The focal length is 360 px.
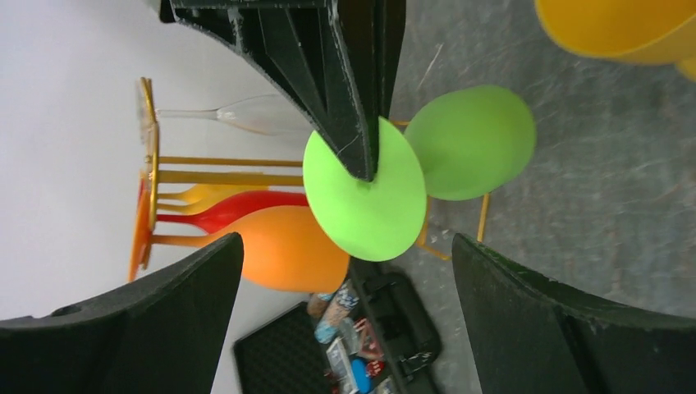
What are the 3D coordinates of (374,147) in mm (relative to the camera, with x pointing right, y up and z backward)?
(9, 22, -157)

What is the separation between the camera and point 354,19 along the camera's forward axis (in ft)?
0.41

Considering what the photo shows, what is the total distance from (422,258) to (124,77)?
1.888ft

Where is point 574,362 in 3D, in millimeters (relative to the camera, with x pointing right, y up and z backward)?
(42, -32, -68)

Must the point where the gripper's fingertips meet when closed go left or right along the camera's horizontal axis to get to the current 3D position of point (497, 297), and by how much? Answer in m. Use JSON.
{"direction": "right", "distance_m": 0.044}

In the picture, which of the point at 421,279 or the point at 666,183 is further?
the point at 421,279

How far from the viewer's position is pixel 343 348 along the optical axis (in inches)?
23.62

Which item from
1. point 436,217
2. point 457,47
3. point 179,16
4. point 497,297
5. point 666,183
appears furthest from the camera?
point 436,217

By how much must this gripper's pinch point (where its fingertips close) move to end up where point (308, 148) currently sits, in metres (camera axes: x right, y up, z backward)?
(-0.022, 0.045, -0.035)

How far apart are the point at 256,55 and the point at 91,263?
65.2 cm

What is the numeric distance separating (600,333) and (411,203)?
98 mm

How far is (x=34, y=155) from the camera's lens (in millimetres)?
562

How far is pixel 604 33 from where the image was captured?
0.18 metres

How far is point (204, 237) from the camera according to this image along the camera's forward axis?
0.29 m

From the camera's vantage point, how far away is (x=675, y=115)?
0.26m

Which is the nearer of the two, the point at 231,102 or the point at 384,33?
the point at 384,33

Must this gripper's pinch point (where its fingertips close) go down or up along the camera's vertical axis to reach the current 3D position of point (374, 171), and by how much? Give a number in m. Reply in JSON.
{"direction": "up", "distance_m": 0.031}

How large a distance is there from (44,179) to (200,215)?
0.41 meters

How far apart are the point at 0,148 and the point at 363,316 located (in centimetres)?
61.7

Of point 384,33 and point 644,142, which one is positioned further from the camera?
point 644,142

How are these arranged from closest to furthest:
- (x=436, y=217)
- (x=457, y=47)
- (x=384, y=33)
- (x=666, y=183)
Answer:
(x=384, y=33), (x=666, y=183), (x=457, y=47), (x=436, y=217)

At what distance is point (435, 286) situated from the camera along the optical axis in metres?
0.49

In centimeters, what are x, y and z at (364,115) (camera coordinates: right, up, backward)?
(0.5, 3.4, -14.5)

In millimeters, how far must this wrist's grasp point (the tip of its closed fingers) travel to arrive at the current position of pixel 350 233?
35

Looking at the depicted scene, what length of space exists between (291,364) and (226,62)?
601 millimetres

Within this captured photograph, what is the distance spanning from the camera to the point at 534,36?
0.35 meters

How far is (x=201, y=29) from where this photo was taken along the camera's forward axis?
162mm
